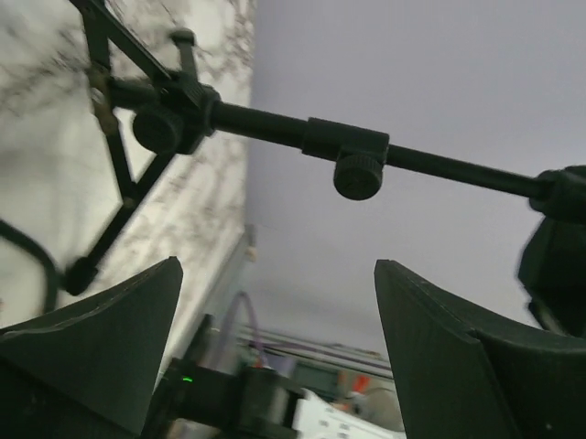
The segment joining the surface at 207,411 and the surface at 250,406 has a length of 0.055m.
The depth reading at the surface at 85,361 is 0.080m.
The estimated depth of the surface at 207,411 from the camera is 0.417m.
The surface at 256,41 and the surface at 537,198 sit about 0.421m from each other.
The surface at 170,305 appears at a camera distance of 0.135m.
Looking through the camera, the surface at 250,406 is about 0.403m away.
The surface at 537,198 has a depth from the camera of 0.171m.
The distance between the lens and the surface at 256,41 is 0.479m.
